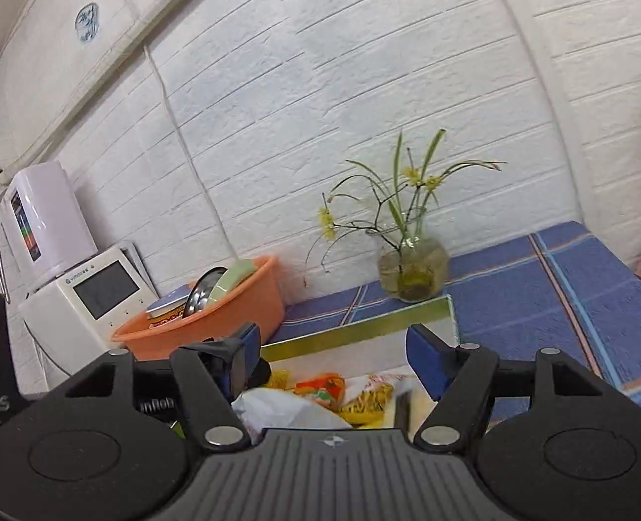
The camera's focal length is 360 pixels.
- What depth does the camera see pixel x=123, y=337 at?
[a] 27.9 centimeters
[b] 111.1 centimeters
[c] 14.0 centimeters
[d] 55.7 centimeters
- d
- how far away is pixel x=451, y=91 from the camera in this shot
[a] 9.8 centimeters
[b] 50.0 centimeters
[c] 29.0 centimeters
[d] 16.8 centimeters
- b
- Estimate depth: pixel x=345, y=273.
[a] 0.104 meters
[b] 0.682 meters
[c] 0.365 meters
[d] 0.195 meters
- b
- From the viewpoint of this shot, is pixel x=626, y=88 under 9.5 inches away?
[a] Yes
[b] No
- b
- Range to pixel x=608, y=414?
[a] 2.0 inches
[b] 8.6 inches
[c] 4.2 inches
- a
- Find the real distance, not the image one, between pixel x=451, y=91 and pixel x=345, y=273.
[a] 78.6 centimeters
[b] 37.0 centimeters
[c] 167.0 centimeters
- b
